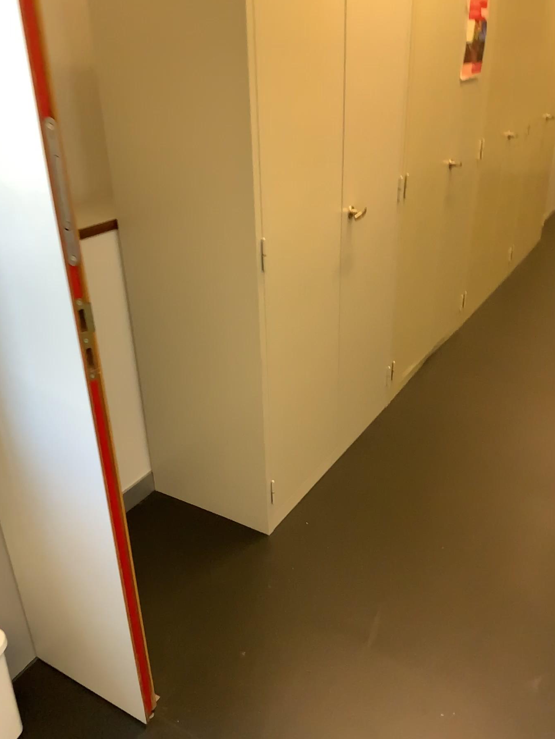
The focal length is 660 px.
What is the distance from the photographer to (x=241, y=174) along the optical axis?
167cm

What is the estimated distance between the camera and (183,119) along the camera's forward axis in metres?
1.70

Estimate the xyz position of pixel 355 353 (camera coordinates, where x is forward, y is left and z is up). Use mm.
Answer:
(2494, -296, 62)

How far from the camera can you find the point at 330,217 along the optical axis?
2.08 m

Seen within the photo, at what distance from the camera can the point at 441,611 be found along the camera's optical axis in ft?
6.11

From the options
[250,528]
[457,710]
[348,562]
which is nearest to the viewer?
[457,710]

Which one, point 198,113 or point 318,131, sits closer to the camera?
point 198,113

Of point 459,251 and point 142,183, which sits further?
point 459,251

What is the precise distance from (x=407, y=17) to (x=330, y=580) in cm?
190

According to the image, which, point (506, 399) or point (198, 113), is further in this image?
point (506, 399)

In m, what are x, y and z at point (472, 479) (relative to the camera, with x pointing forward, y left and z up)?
(2.40, -0.71, -0.40)

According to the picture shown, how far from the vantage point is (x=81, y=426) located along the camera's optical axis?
1.24m

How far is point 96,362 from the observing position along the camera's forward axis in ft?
4.04

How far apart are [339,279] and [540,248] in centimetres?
318

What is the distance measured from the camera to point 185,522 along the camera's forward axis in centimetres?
226

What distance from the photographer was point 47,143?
998 millimetres

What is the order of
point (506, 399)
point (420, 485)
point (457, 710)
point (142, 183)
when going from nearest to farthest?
point (457, 710)
point (142, 183)
point (420, 485)
point (506, 399)

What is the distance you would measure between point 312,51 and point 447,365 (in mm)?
1867

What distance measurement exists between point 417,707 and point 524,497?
951 millimetres

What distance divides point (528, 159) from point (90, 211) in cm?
334

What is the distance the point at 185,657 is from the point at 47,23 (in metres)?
1.87

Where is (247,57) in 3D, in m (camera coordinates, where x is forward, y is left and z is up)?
(1.54, 0.07, 0.74)

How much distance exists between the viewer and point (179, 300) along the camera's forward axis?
1974 mm
